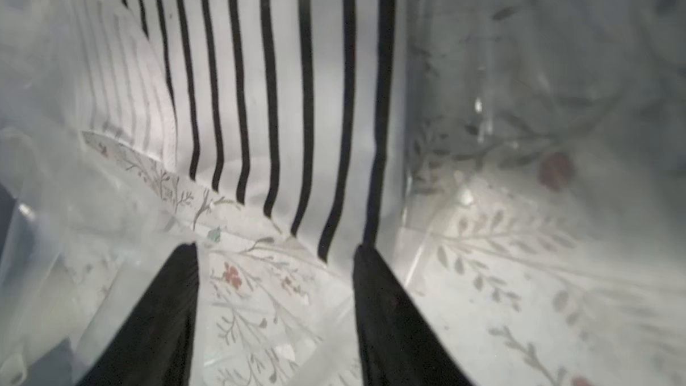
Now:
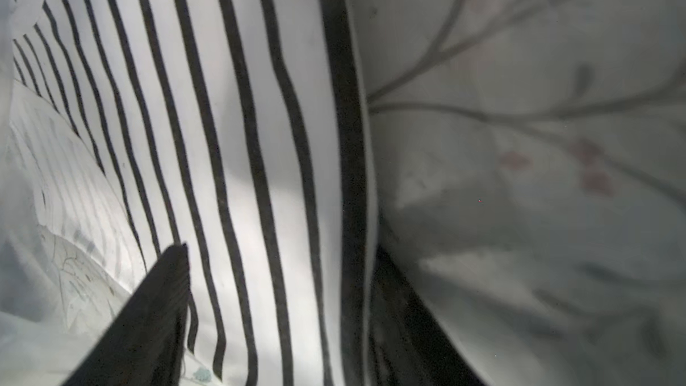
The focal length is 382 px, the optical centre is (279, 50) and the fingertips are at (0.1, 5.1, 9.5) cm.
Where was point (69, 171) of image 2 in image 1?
[107, 55]
